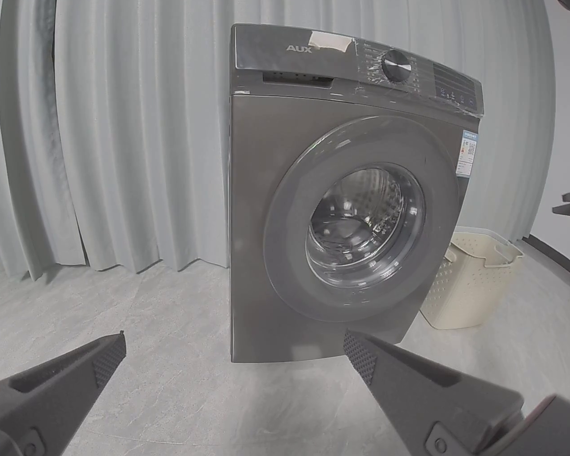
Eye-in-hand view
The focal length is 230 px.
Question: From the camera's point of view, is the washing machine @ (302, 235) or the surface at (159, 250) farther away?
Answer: Looks like the surface at (159, 250).

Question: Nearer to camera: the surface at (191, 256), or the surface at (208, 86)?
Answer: The nearer one is the surface at (208, 86).

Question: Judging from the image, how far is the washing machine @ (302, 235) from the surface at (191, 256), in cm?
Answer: The distance is about 74.2 cm.

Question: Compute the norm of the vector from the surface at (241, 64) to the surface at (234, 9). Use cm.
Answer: Around 64.7 cm, point to point.

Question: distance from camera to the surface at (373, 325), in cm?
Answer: I'd estimate 67.2 cm.

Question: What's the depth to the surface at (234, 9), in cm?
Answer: The depth is 63.2 cm.

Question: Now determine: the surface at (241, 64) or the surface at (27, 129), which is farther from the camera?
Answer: The surface at (27, 129) is deeper.

